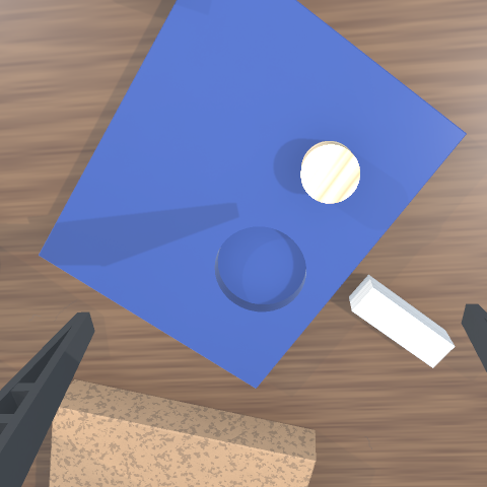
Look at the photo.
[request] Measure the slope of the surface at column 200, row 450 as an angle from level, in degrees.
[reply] 0°.
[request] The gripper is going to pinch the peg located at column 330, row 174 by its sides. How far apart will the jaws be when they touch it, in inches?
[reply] 1.0 in.
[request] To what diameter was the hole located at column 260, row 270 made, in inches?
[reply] 1.8 in.
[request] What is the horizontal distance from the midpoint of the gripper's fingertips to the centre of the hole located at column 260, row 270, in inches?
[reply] 1.2 in.
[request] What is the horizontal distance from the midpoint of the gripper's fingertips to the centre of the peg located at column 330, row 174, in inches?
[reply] 1.2 in.
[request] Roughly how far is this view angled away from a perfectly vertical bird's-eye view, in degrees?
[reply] 20°.
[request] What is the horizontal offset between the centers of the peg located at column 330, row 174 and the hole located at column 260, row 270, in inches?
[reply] 2.4 in.
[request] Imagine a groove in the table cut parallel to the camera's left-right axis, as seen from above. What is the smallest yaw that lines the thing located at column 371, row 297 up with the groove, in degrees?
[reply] 35°.
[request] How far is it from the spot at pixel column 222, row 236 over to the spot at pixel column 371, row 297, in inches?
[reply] 3.2 in.
